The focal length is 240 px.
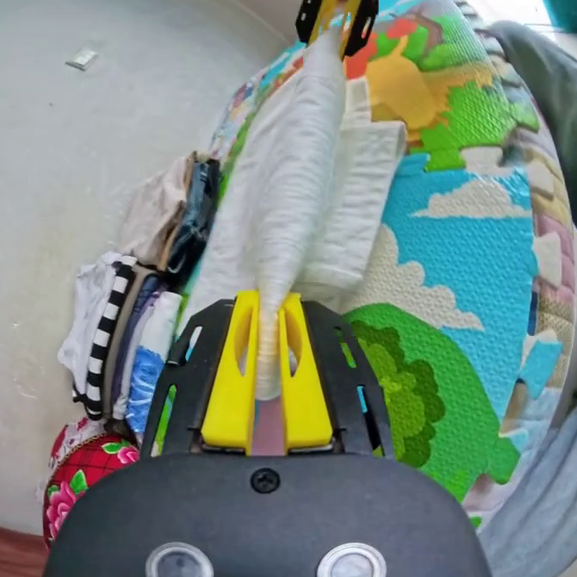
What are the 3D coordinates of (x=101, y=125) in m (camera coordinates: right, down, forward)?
(-0.860, -0.768, 0.758)

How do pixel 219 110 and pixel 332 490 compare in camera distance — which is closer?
pixel 332 490

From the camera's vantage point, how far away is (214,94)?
113.8 centimetres

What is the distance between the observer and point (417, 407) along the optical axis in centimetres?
22.3

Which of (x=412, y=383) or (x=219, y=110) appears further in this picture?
(x=219, y=110)

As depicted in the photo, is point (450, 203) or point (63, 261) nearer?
point (450, 203)

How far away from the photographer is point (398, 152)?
287 mm

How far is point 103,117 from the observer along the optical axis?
75.6cm

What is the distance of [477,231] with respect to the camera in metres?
0.222

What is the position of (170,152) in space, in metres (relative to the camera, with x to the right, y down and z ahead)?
(-0.599, -0.704, 1.035)

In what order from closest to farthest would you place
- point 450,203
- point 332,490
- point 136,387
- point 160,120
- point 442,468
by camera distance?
point 332,490 → point 442,468 → point 450,203 → point 136,387 → point 160,120

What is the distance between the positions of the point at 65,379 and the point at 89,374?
47.5 cm

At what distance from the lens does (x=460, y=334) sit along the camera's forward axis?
0.214m

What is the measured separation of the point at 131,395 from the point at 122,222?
0.755 m

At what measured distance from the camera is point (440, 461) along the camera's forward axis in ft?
0.601

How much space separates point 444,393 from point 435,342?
2.17 inches

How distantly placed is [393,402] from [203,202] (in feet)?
2.494

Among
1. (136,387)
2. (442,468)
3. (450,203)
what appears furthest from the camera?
(136,387)

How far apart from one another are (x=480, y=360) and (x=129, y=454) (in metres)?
1.002

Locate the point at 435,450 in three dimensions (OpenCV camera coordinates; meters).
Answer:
(0.155, 0.167, 0.192)

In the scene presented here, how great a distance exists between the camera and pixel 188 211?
0.682m

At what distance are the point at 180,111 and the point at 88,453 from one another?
1.640 meters

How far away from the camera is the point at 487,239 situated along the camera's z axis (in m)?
0.214
